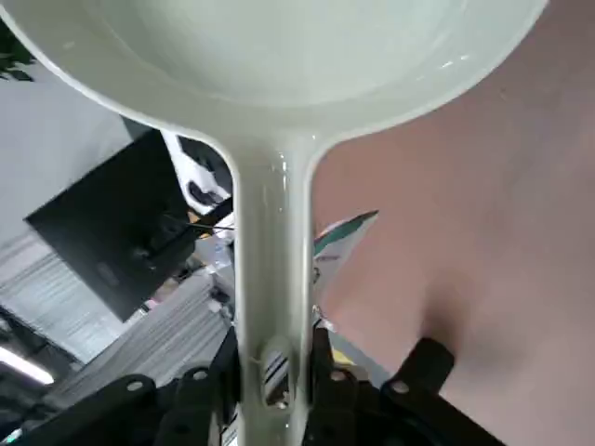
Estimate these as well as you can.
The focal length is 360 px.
hey which is further back, pixel x=334, y=321 or pixel x=562, y=307
Ranking pixel x=334, y=321 and pixel x=562, y=307 by depth, the farther comes out as pixel x=334, y=321.

Pixel x=42, y=229 and pixel x=427, y=400: which is further from the camera?
As for pixel x=42, y=229 and pixel x=427, y=400, the farther away is pixel x=42, y=229.

Would you say pixel x=177, y=121 or pixel x=197, y=378 is farther from the camera?
Of pixel x=177, y=121 and pixel x=197, y=378, the more remote from the camera is pixel x=177, y=121.

i need the depth for pixel x=99, y=212
Answer in cm.
Measured from the camera, pixel x=99, y=212 is 72.8 cm away.

Please determine how far apart pixel x=562, y=307 and pixel x=427, y=400 are. Answer in cm.
Taking depth into account, pixel x=562, y=307 and pixel x=427, y=400 are 56.1 cm apart.

how far is pixel x=197, y=378 from pixel x=177, y=121 in real life
Answer in cm.
As the crow flies, pixel x=177, y=121 to pixel x=197, y=378 is 9.6 cm.

